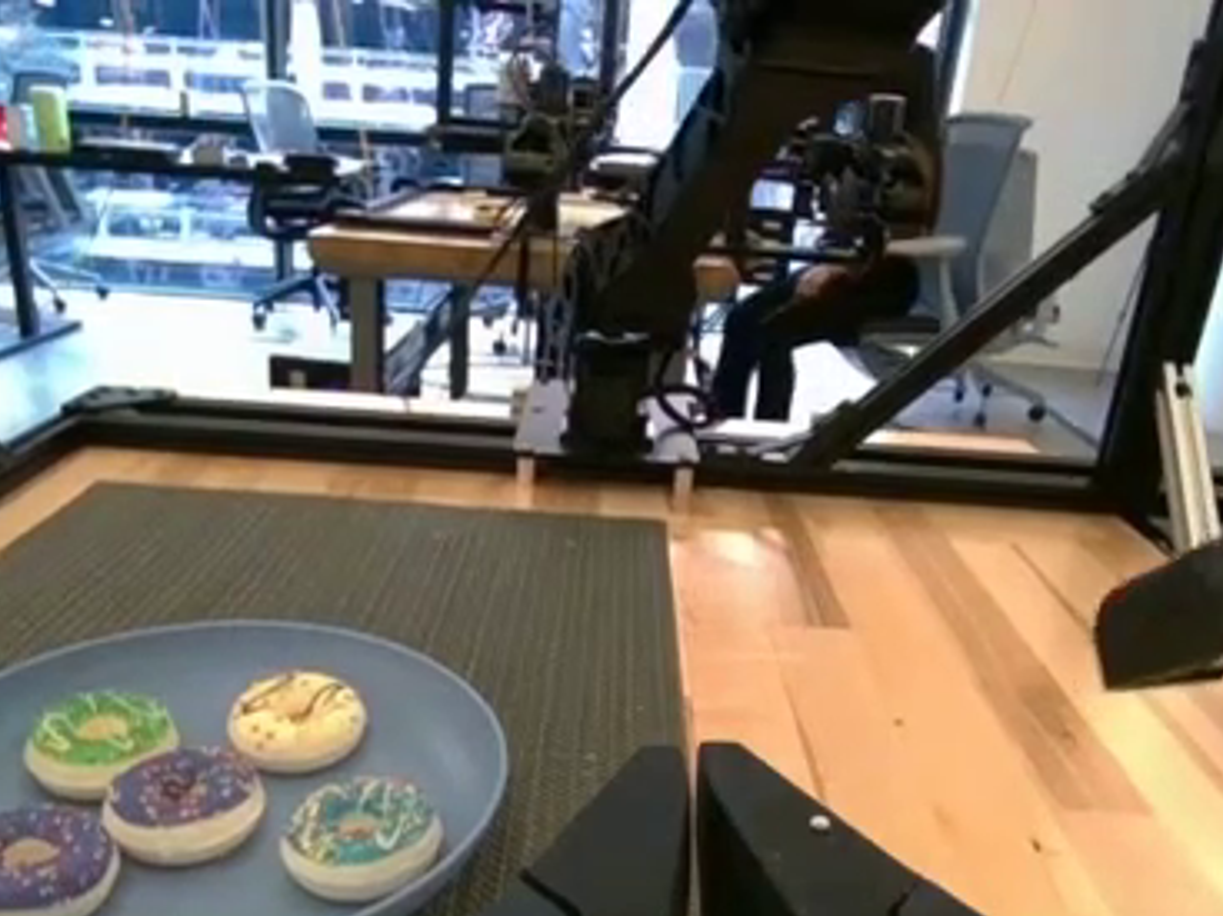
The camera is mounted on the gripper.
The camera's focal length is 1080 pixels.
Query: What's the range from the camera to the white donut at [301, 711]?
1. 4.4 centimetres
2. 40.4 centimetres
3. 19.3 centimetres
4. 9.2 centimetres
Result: 2. 40.4 centimetres
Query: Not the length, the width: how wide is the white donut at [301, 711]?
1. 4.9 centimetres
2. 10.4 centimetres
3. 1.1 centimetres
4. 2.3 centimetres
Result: 1. 4.9 centimetres
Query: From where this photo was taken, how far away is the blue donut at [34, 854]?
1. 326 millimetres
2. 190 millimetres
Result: 1. 326 millimetres
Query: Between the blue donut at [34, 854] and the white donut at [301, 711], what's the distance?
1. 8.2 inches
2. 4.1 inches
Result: 2. 4.1 inches
